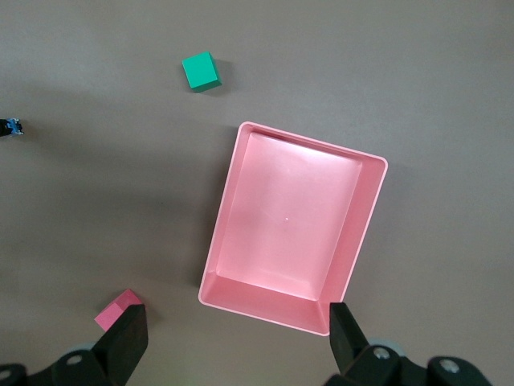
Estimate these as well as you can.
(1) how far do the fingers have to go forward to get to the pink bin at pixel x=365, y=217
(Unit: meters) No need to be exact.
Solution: 0.35
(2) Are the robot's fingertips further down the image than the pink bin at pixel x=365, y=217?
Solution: yes
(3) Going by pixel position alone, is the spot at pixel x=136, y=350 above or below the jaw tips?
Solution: below
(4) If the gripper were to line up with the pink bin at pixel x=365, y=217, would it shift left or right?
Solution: right
